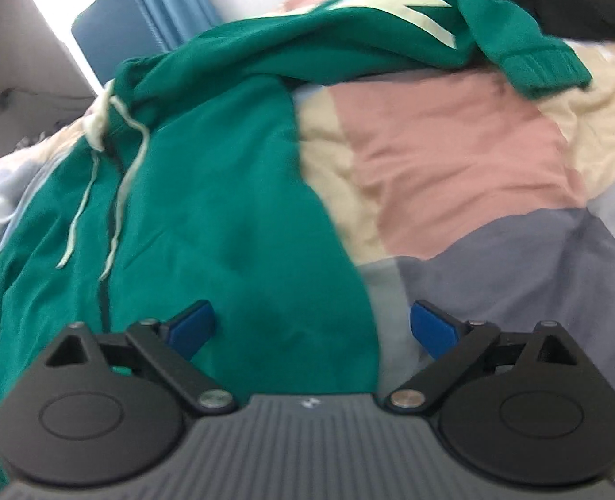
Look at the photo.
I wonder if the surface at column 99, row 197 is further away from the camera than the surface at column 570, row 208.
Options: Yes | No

Yes

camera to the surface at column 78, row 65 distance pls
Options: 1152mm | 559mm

1152mm

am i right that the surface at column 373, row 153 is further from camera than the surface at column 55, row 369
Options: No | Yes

Yes

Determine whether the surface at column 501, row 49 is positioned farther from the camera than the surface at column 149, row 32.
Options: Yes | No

No

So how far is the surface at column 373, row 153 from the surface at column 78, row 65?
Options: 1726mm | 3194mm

1726mm

